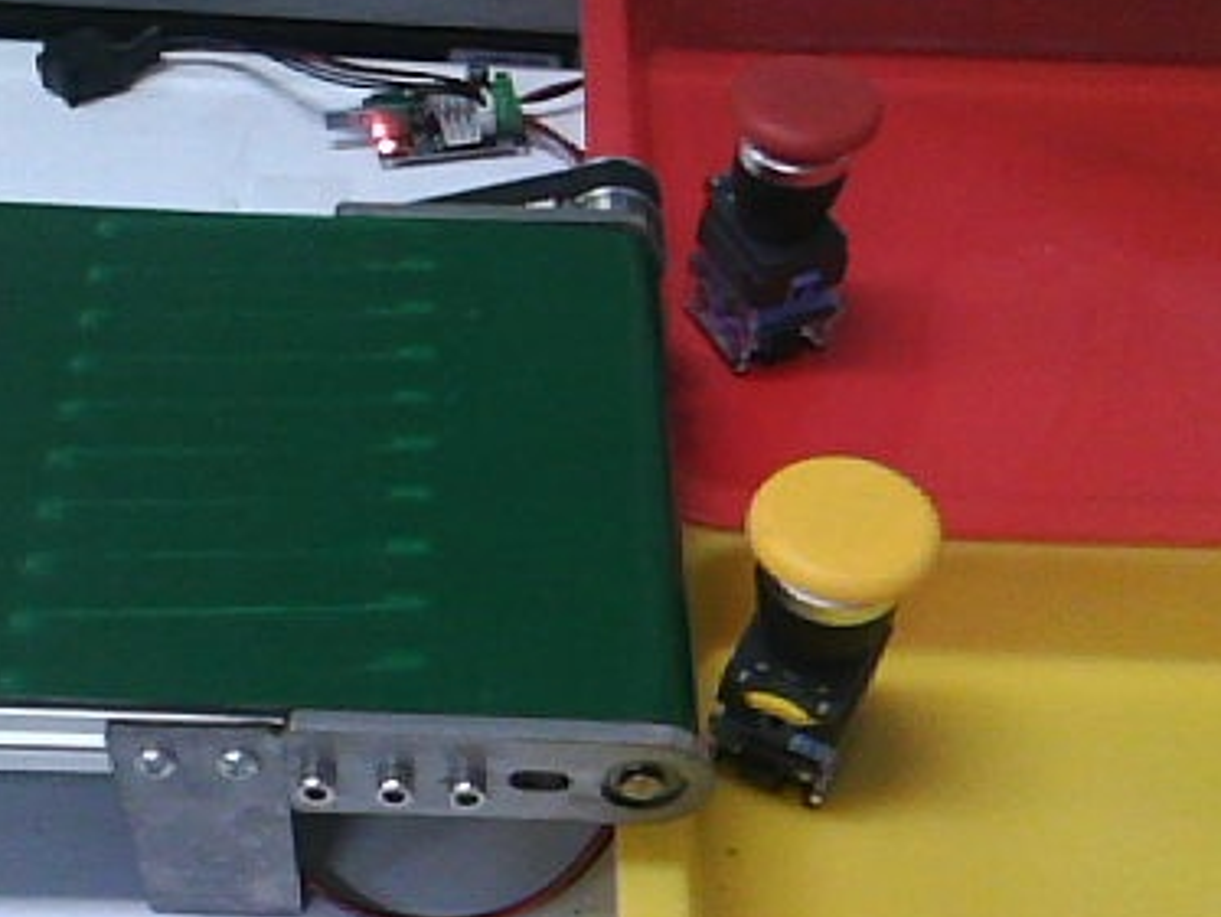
The yellow button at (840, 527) is fixed in place; which horizontal direction should the red tray at (1167, 210) be shifted to reach it?
Answer: Left.
Quick one: the yellow button wider than 8.7 centimetres? True or false?
Answer: False.
depth check: moving the yellow button to the red tray at (1167, 210), does it go closer to the camera or farther from it?
Answer: Farther.
